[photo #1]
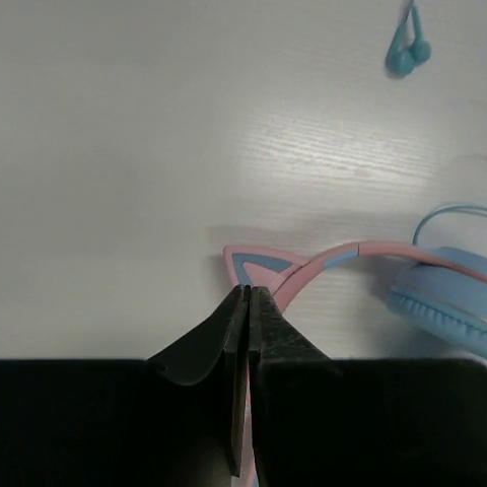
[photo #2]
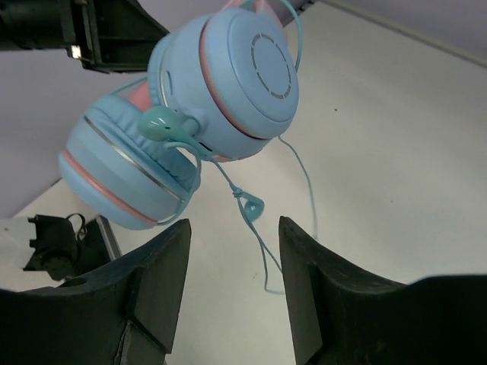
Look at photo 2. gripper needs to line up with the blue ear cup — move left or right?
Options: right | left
left
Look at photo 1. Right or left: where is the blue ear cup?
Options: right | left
right
